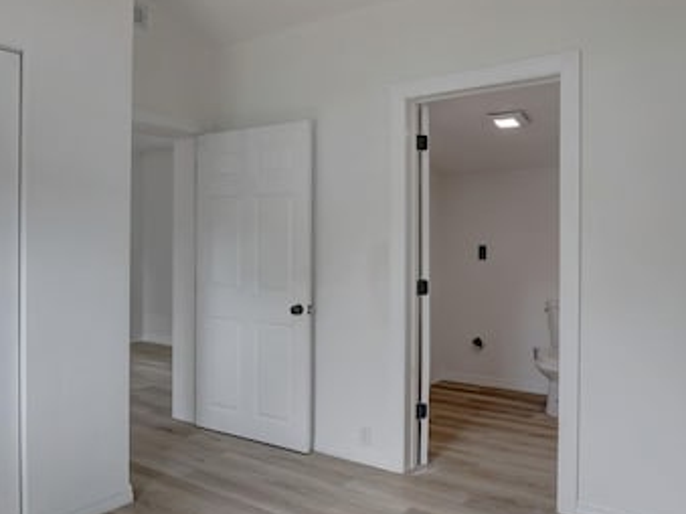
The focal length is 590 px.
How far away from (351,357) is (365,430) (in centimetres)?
42

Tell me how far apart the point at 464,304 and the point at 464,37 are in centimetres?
297

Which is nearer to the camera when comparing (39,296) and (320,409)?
(39,296)

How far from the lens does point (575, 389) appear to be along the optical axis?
285cm

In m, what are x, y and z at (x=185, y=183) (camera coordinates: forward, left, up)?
(4.06, 1.11, 0.52)

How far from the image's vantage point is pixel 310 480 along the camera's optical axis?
320 centimetres

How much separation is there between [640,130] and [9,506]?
3165 millimetres

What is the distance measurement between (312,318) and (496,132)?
2148 mm

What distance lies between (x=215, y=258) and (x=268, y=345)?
70cm

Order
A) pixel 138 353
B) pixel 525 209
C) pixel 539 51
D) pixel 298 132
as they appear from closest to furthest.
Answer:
pixel 539 51 < pixel 298 132 < pixel 525 209 < pixel 138 353

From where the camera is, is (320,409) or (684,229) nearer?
(684,229)

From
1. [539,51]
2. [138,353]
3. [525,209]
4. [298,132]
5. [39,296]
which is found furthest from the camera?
[138,353]

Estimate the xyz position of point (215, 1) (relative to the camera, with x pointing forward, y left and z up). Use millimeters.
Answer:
(3552, 792, 1576)

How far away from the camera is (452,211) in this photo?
18.5ft

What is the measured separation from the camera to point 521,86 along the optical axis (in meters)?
3.01

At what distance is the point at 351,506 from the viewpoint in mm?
2904

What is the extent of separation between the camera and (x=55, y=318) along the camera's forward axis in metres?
2.52

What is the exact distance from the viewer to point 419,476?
3.32 meters

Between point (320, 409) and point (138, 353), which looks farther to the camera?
point (138, 353)

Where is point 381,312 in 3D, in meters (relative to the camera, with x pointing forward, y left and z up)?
(3.39, -0.21, -0.31)

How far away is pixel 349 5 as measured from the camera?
11.2ft

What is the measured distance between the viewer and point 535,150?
489cm

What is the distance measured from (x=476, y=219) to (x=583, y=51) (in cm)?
278
